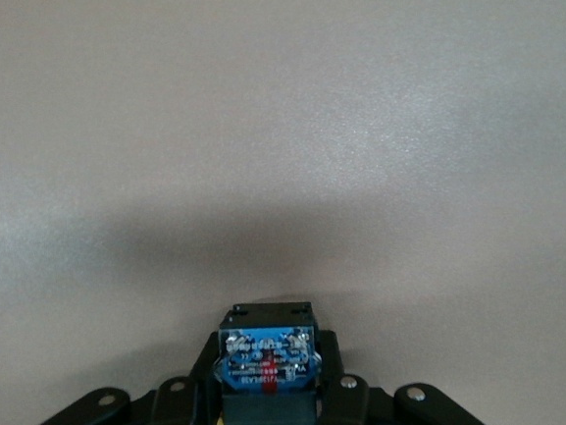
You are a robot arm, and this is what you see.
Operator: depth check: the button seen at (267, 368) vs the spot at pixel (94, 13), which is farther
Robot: spot at pixel (94, 13)
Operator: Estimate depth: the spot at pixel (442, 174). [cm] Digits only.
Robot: 14.7
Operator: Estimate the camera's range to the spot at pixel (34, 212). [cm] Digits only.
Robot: 15.6
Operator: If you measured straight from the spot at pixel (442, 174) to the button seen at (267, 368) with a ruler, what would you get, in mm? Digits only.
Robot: 98
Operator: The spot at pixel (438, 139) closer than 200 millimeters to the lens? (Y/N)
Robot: Y.
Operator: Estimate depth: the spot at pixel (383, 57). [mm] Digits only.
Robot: 145
